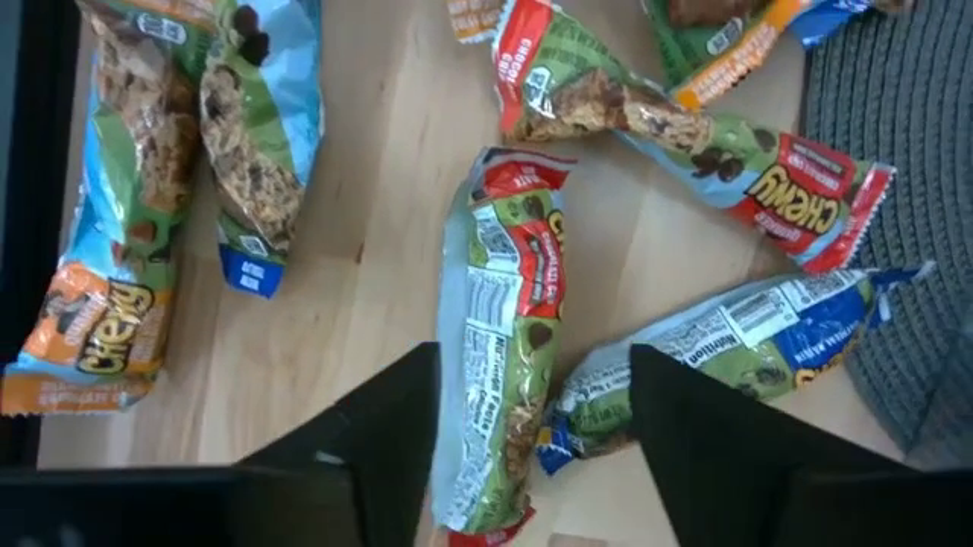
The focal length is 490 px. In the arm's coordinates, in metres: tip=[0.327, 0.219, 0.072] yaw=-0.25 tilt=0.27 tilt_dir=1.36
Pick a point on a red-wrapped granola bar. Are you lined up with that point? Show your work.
Red-wrapped granola bar: pixel (502, 304)
Going straight down, the gripper lands at: (526, 331)
Gap right in the picture ≈ -0.007 m
Gap up in the picture ≈ 0.008 m
Picture right, in the arm's axes = (cos(yaw), sin(yaw)) = (cos(-0.25), sin(-0.25)) = (0.969, -0.247)
Picture up, in the arm's axes = (-sin(yaw), cos(yaw)) = (0.247, 0.969)
Move = gap right × picture right + gap up × picture up = -0.007 × (0.969, -0.247) + 0.008 × (0.247, 0.969) = (-0.005, 0.009) m
Goal = tip + move = (0.327, 0.219) + (-0.005, 0.009) = (0.322, 0.228) m
Distance to move = √((-0.005)² + 0.009²) = 0.010 m
Lined up (within 0.02 m)? 0.010 < 0.02, so yes
